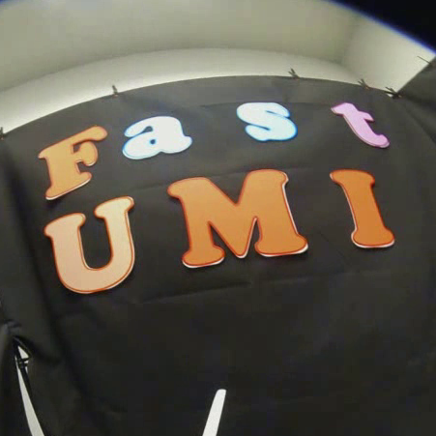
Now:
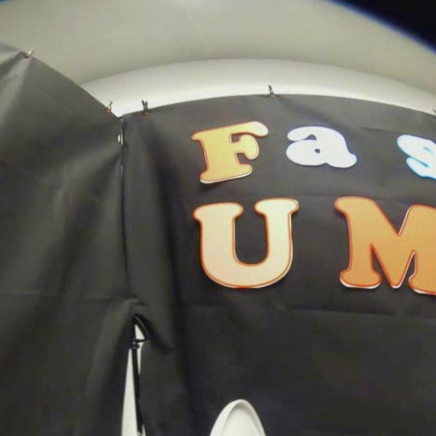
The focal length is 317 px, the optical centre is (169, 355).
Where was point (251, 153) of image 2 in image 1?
[90, 159]
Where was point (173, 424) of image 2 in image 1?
[81, 429]
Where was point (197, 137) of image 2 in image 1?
[43, 155]
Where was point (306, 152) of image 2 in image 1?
[142, 145]
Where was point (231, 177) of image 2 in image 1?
[73, 188]
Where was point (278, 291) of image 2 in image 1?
[129, 287]
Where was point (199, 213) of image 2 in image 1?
[49, 229]
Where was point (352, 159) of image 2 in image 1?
[187, 141]
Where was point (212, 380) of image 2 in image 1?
[95, 382]
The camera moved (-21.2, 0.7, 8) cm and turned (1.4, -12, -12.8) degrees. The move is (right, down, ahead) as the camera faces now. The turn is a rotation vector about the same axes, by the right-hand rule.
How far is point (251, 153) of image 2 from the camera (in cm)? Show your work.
Same point in image 1: (90, 159)
Lens distortion: too large to triangulate
Depth by eye: about 91.8 cm
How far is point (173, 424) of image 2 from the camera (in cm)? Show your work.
Same point in image 1: (81, 429)
Lens distortion: too large to triangulate
Depth by eye: about 132.7 cm
